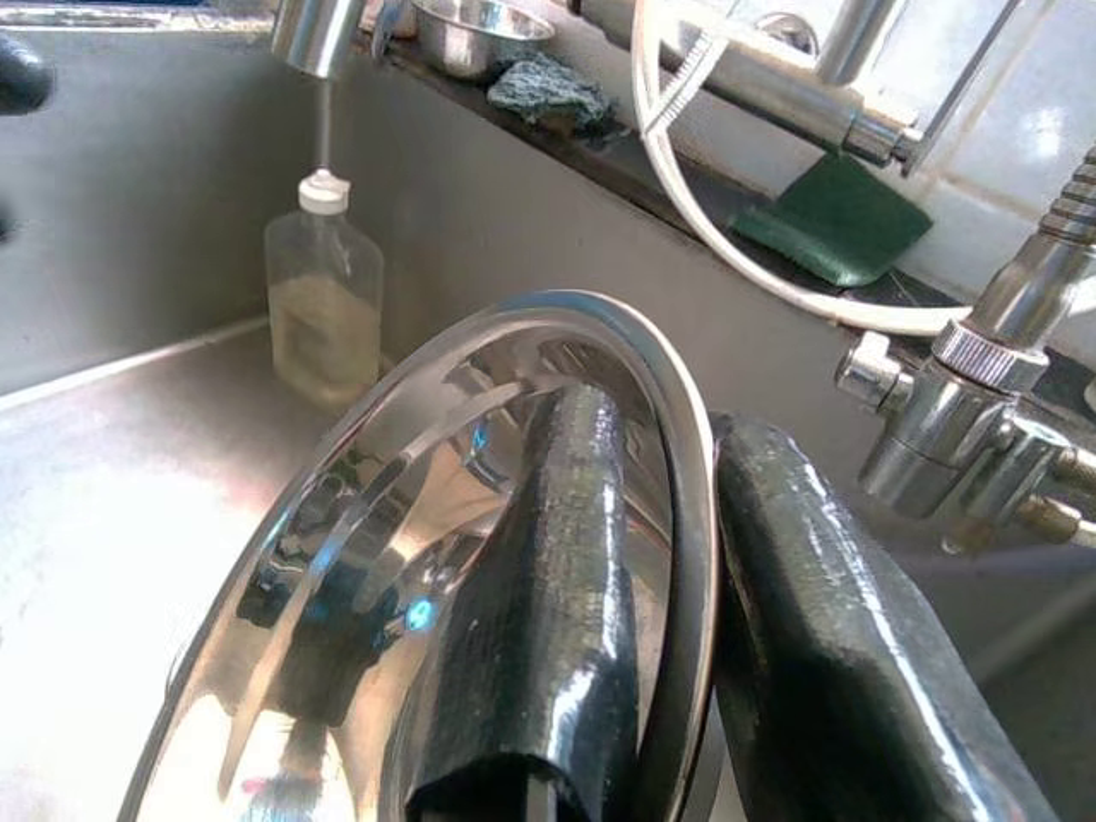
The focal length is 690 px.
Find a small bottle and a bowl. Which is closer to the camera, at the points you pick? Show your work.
Small bottle: pixel (326, 269), depth ≈ 44.4 cm
Bowl: pixel (470, 38), depth ≈ 40.0 cm
Compare the depths: 40.0 < 44.4
Closer to the camera: bowl
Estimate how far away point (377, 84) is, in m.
0.45
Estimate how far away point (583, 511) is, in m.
0.07
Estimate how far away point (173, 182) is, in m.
0.44
